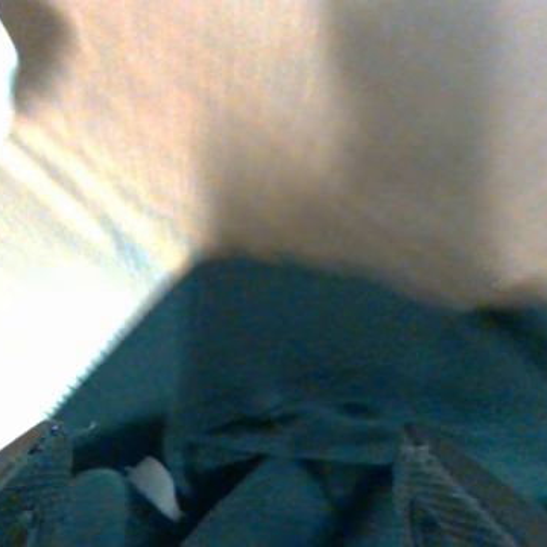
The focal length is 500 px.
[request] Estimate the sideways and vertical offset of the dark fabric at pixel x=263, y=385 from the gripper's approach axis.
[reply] 15mm to the right and 48mm down
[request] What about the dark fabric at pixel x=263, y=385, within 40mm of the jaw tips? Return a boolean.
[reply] false
